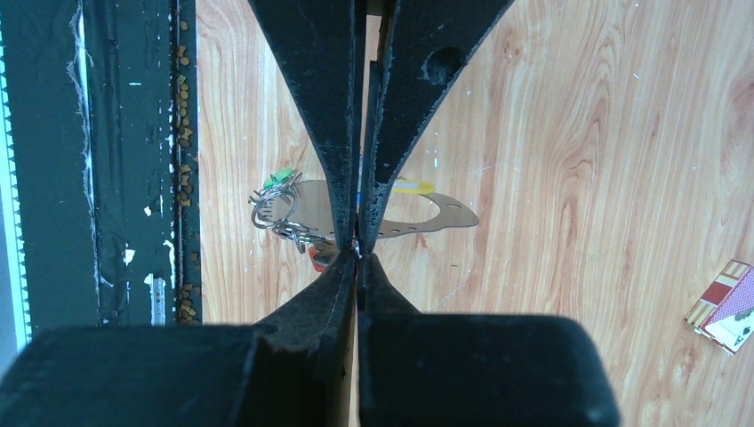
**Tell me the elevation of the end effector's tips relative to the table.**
20.4 centimetres

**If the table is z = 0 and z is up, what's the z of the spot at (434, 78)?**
26.7 centimetres

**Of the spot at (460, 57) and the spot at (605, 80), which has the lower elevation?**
the spot at (605, 80)

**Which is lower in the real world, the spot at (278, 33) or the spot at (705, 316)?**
the spot at (705, 316)

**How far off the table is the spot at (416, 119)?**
26.0 centimetres

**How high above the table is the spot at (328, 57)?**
26.8 centimetres

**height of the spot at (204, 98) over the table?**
0.0 centimetres

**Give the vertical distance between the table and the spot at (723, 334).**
2.1 centimetres

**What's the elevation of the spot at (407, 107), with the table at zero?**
26.1 centimetres

